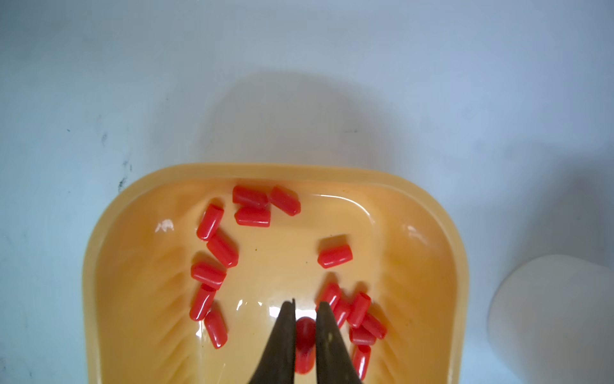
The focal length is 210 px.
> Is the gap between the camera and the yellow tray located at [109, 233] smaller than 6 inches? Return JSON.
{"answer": true}
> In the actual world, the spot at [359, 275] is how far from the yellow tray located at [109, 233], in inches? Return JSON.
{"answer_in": 5.8}
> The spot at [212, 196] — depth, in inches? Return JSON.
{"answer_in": 5.8}
